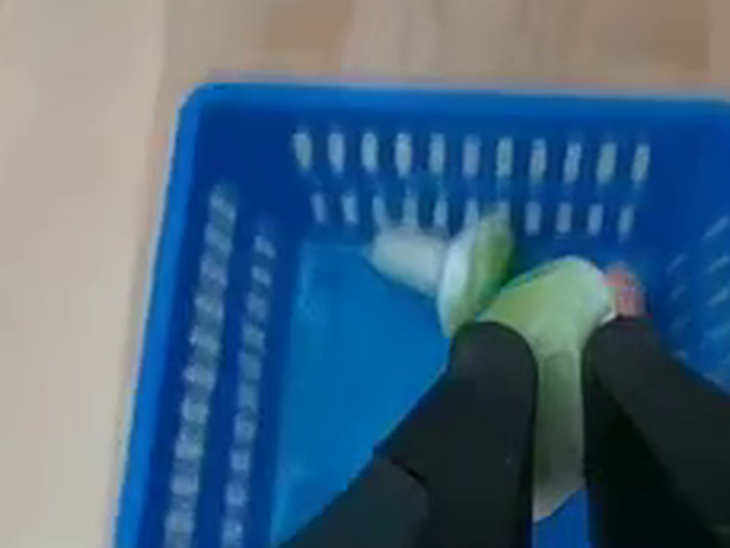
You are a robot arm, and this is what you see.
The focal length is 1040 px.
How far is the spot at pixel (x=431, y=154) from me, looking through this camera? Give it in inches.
8.3 in
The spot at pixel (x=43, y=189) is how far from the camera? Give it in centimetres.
26.6 cm
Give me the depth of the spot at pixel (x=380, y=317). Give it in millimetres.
244 mm
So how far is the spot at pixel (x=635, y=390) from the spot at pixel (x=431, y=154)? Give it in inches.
5.1 in
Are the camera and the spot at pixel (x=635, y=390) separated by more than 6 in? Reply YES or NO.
NO
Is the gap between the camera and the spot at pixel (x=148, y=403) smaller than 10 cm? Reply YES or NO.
NO
